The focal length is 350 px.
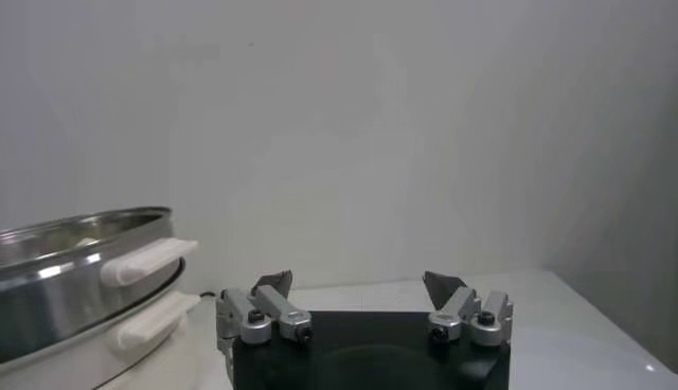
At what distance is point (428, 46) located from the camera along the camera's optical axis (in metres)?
0.575

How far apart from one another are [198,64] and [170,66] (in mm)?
57

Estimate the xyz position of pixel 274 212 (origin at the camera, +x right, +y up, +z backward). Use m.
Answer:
(-0.129, -0.030, -0.661)

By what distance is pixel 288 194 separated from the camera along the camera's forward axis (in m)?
0.651

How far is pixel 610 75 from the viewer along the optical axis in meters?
0.554

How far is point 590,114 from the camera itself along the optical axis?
0.568 meters

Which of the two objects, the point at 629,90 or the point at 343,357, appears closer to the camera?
the point at 343,357

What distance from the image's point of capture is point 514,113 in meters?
0.580

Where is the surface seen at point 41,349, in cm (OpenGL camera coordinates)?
(-24.0, -12.1, -27.4)

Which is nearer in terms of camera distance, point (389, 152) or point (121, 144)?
point (389, 152)

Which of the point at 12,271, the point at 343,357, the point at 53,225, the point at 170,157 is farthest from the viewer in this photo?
the point at 170,157

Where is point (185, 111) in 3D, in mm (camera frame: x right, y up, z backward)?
(-294, 159, -647)

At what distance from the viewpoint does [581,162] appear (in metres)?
0.583

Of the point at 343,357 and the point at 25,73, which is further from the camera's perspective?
the point at 25,73

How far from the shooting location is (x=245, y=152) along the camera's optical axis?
646 mm

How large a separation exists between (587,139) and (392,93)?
0.334 m

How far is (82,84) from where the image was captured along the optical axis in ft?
2.182

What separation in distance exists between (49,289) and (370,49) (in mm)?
531

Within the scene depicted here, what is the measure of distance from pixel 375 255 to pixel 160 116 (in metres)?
0.486

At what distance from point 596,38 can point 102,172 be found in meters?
0.924

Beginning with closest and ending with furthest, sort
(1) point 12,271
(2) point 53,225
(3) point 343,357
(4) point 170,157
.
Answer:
(3) point 343,357 < (1) point 12,271 < (2) point 53,225 < (4) point 170,157

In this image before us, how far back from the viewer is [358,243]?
0.652 meters

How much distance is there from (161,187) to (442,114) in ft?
1.802
